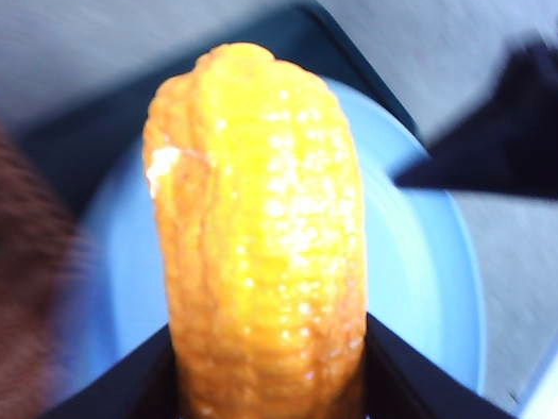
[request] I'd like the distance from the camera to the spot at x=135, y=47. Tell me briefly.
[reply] It's roughly 345 millimeters from the lens.
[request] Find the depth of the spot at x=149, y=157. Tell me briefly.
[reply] 94 millimeters from the camera.
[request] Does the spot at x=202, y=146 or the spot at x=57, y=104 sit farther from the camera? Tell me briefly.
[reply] The spot at x=57, y=104 is deeper.
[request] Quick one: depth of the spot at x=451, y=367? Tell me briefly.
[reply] Maybe 277 millimeters.
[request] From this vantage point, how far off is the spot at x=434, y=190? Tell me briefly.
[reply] I'd estimate 254 millimeters.
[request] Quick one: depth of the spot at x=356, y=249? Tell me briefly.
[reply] 95 millimeters, roughly.
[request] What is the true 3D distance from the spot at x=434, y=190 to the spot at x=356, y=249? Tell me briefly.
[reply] The distance is about 173 millimeters.
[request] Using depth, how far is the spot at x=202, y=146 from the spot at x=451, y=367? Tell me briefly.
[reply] About 242 millimeters, straight-line.
